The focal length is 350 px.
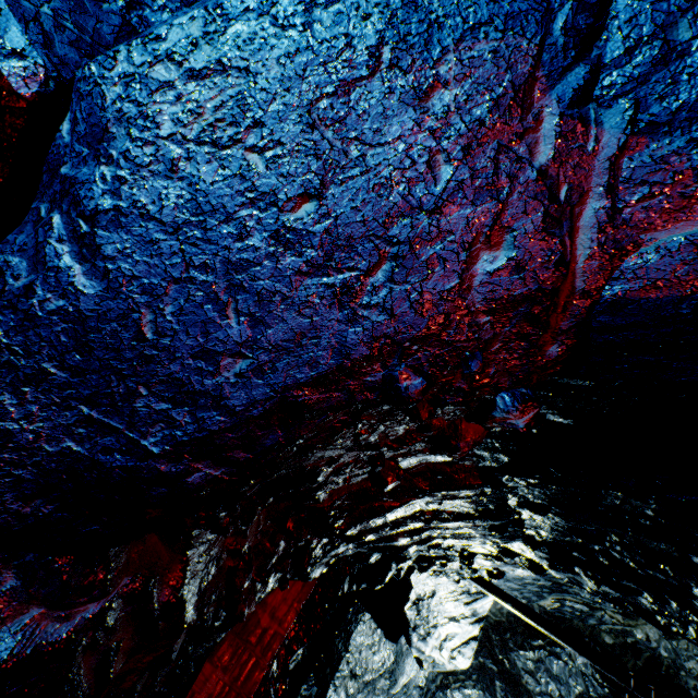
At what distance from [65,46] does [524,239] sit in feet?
7.22

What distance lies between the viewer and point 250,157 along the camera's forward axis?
4.25 ft

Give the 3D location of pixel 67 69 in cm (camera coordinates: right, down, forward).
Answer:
(-128, -127, 158)

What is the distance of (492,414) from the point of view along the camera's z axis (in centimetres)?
173

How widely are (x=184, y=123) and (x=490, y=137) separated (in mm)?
1119

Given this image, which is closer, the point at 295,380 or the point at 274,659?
the point at 295,380

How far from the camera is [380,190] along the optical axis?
1.33 metres

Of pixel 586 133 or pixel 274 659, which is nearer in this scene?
pixel 586 133

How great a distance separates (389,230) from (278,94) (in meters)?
0.61

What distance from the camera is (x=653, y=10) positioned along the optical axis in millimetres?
1190

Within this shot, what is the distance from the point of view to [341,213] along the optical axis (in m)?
1.35

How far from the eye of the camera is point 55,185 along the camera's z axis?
1.43 m

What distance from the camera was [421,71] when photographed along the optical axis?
1.23 m

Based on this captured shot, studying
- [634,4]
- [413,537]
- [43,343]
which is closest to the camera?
[634,4]

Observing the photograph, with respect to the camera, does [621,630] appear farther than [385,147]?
Yes

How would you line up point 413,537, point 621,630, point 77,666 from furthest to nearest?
point 621,630, point 413,537, point 77,666

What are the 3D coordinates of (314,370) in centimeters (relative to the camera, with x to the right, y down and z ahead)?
(-15, 9, 151)

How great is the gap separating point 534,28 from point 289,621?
5193 mm

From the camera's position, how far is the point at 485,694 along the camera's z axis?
1072cm

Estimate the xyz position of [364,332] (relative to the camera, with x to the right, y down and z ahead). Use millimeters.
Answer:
(66, -71, 1466)

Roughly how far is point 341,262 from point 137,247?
0.82m

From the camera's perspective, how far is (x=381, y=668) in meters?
10.2

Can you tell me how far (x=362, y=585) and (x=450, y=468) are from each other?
16.0 feet
